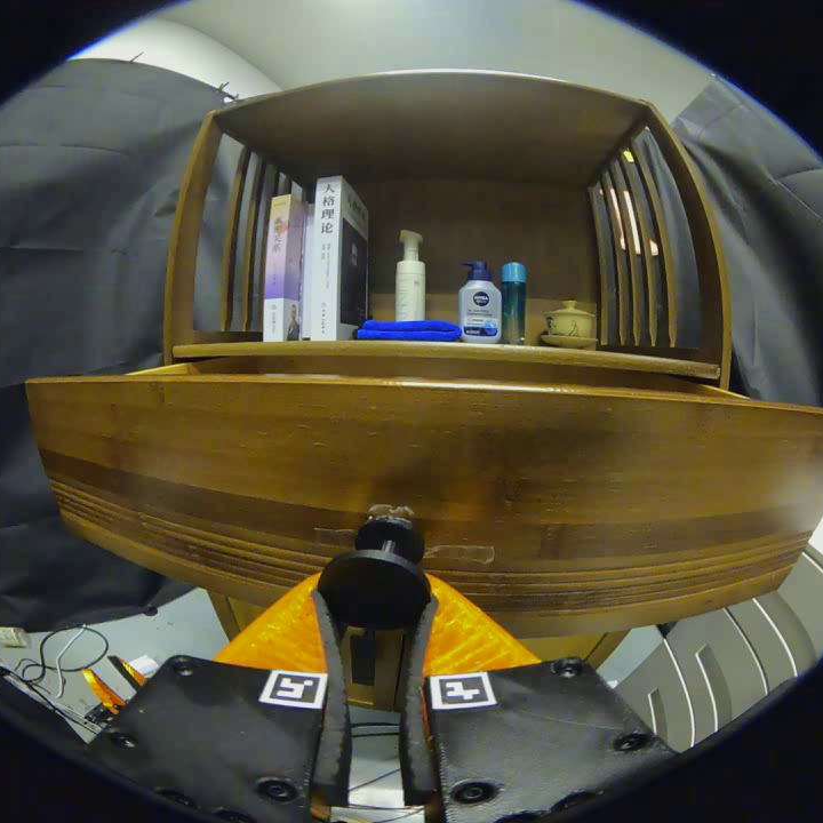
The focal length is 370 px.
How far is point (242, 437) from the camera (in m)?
0.162
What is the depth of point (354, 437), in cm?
15.5
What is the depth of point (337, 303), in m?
0.438
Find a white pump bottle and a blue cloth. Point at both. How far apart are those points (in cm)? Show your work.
White pump bottle: at (408, 270), depth ≈ 49.8 cm
Blue cloth: at (418, 329), depth ≈ 46.7 cm
Gap in the image plane ≈ 11.6 cm
Depth gap = 49.8 - 46.7 = 3.1 cm
Total distance = √(gap in the image plane² + depth gap²) = √(11.6² + 3.1²) = 12.0 cm
